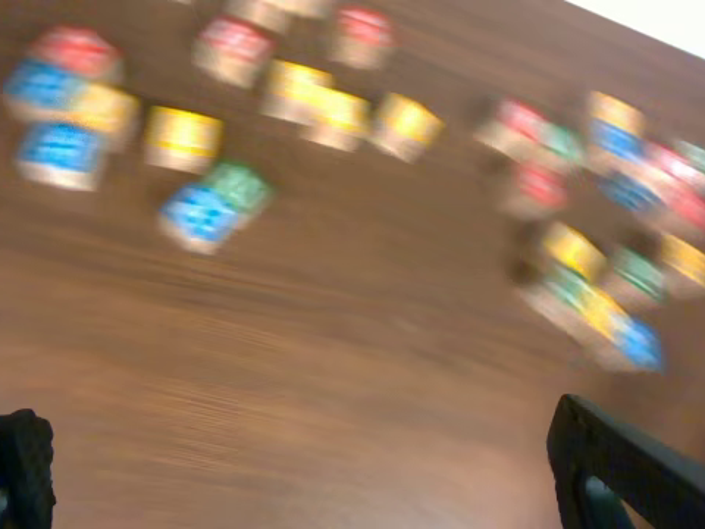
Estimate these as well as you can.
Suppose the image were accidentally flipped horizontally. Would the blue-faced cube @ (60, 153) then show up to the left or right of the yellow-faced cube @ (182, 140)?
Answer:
Right.
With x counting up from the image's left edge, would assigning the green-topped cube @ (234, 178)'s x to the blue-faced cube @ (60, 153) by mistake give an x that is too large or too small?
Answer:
Too large.
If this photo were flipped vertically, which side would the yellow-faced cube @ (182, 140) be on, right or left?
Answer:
Left.
